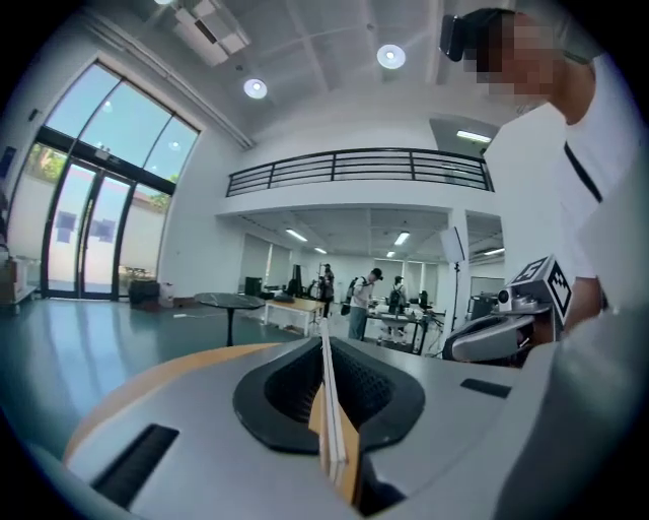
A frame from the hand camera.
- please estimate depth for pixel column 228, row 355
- That's 18.0 inches.
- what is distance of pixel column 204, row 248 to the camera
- Depth: 124.7 inches.
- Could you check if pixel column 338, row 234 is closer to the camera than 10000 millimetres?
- yes
